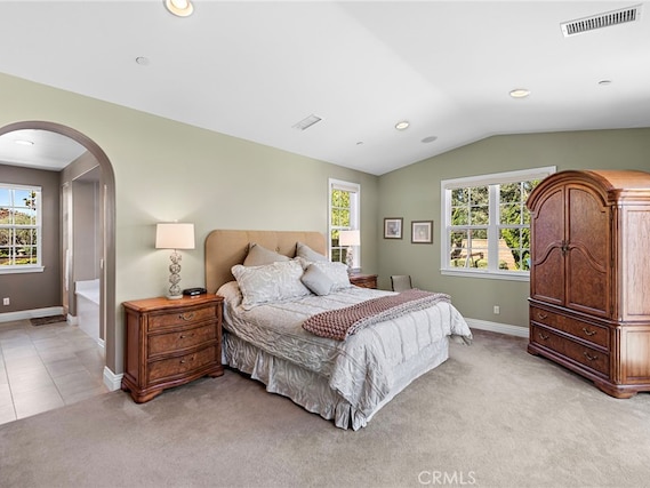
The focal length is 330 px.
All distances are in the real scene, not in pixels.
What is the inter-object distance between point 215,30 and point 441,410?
10.7ft

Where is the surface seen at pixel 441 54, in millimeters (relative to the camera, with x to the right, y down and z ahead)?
(942, -1532, 2656)

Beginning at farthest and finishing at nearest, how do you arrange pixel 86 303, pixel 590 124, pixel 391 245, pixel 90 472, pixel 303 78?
1. pixel 391 245
2. pixel 86 303
3. pixel 590 124
4. pixel 303 78
5. pixel 90 472

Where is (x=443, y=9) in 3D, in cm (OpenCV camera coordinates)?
(77, -152, 213)

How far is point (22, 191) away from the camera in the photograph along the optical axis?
5.41m

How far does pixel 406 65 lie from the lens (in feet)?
9.47

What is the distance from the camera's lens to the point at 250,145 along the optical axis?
13.4 feet

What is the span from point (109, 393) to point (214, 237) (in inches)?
67.4

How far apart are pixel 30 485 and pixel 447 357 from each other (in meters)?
3.55

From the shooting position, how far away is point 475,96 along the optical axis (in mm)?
3414

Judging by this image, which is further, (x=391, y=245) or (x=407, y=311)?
(x=391, y=245)

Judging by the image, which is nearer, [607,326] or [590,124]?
[607,326]

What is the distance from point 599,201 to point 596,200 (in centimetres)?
3

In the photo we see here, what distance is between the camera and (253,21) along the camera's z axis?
2216 millimetres

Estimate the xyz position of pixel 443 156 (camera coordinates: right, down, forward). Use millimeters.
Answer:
(1922, -1421, 5311)

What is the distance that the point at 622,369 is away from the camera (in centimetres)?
284

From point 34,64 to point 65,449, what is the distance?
2.65 metres

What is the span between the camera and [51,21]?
80.9 inches

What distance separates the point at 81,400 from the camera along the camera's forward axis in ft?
9.10

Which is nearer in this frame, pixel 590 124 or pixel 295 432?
pixel 295 432

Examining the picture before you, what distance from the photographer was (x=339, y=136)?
4.30 meters

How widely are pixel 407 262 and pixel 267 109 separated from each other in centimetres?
359

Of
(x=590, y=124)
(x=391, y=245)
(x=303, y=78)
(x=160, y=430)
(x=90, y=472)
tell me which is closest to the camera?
(x=90, y=472)
